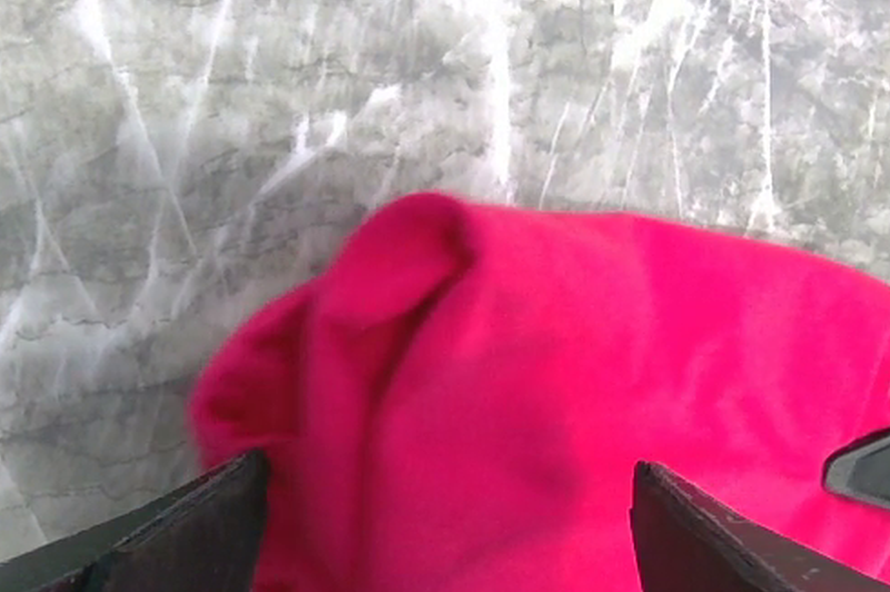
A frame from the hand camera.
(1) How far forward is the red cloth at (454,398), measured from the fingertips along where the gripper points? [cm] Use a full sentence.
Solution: The remaining forward travel before the fingers are even with the red cloth is 2 cm.
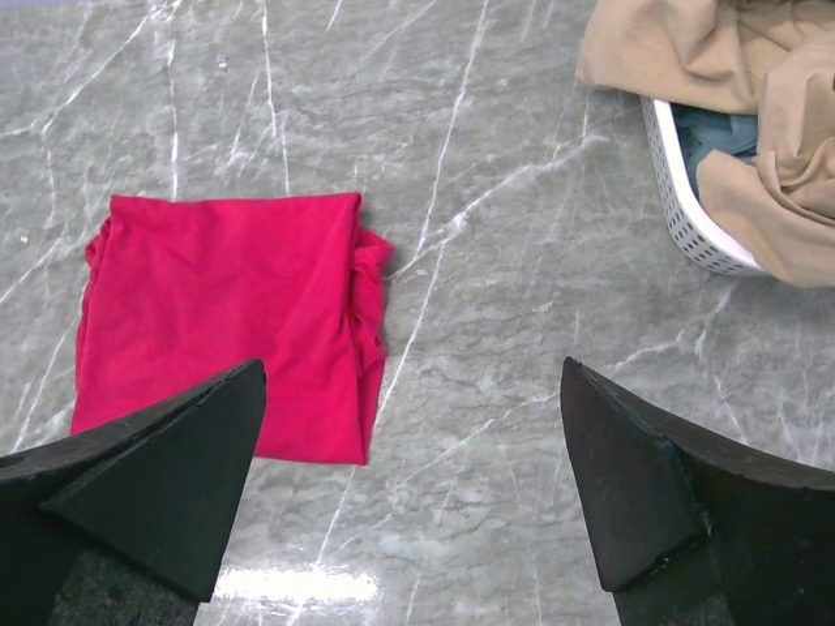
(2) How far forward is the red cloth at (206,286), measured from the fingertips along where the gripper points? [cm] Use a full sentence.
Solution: The remaining forward travel before the fingers are even with the red cloth is 20 cm.
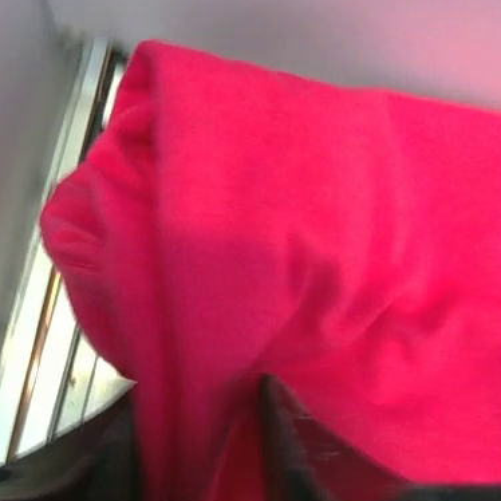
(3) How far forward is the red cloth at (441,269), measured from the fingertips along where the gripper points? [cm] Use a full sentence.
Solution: The remaining forward travel before the fingers are even with the red cloth is 4 cm.
